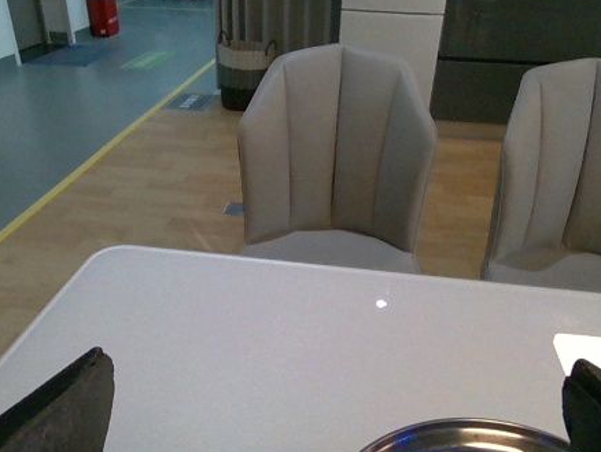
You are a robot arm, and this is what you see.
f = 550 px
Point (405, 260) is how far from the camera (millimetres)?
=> 1389
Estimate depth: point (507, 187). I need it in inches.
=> 51.5
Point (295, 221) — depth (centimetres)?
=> 147.9
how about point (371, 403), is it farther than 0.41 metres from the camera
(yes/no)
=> Yes.
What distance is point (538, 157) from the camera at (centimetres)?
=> 128.3
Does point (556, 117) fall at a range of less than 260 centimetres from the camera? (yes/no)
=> Yes.
